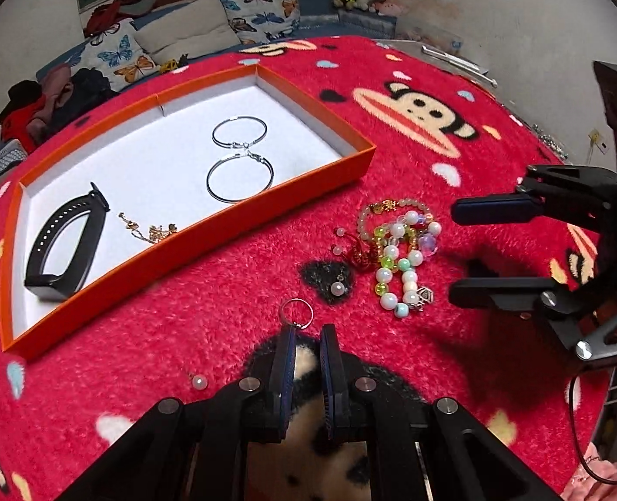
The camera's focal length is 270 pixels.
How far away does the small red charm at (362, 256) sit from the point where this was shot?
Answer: approx. 16.5 cm
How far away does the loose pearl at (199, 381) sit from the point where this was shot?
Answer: approx. 11.8 cm
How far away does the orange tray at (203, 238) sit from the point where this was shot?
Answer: approx. 14.3 cm
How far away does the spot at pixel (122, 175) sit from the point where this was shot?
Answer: approx. 18.4 cm
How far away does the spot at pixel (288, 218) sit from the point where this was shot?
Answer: approx. 17.7 cm
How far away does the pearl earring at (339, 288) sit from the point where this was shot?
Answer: approx. 15.0 cm
